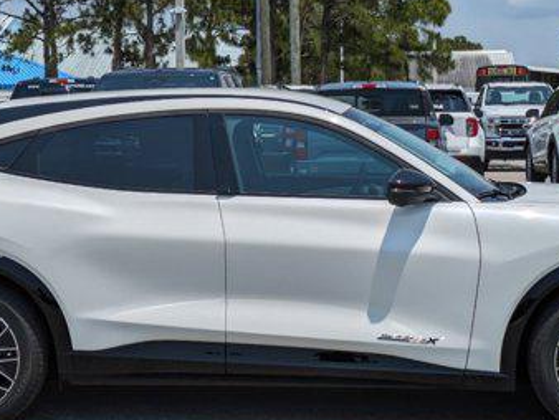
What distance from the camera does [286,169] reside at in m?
6.09

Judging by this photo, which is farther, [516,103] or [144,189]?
[516,103]

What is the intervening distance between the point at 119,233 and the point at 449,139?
600 inches

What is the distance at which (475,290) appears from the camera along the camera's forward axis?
5839 millimetres

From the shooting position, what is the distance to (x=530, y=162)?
22.0 meters

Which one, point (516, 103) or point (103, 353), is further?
point (516, 103)

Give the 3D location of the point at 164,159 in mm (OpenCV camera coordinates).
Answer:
(-553, -243, 6141)

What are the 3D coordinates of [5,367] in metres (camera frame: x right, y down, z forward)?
(-1.30, 0.75, 6.12)

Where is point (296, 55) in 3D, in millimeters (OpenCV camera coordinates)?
(618, -5504, 45285)

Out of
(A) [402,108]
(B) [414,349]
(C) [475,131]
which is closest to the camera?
(B) [414,349]

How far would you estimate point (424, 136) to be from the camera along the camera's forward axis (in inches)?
633

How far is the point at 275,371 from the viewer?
593cm

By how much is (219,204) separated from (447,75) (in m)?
61.8

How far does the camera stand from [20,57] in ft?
193

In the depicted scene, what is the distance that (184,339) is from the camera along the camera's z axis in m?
5.97

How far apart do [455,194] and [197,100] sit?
1334mm

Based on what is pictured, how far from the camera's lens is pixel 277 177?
6.07m

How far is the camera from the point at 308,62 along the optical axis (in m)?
57.6

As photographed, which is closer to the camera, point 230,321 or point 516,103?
point 230,321

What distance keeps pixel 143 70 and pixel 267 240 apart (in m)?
11.3

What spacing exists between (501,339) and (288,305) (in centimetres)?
99

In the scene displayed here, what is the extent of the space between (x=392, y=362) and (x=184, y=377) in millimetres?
986

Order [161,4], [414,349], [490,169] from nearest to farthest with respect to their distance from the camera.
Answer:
[414,349] → [490,169] → [161,4]
